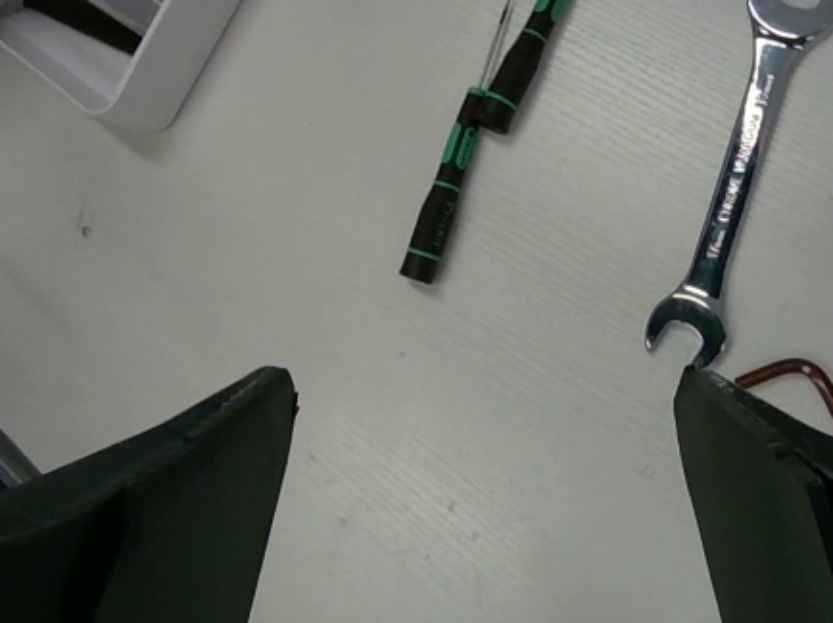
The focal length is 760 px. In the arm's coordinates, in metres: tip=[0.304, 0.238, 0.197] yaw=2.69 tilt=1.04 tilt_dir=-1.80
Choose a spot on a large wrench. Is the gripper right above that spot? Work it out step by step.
Large wrench: pixel (784, 31)
Where the gripper would land: (646, 386)
Gap right in the image ≈ 0.065 m
Gap up in the image ≈ 0.148 m
Image right, in the arm's axes = (cos(yaw), sin(yaw)) = (cos(2.69), sin(2.69)) = (-0.900, 0.436)
Image up, in the arm's axes = (-sin(yaw), cos(yaw)) = (-0.436, -0.900)
Move = gap right × image right + gap up × image up = 0.065 × (-0.900, 0.436) + 0.148 × (-0.436, -0.900) = (-0.123, -0.105) m
Goal = tip + move = (0.304, 0.238) + (-0.123, -0.105) = (0.181, 0.133) m
Distance to move = √((-0.123)² + (-0.105)²) = 0.162 m
Lined up (within 0.02 m)? 0.162 ≥ 0.02, so no
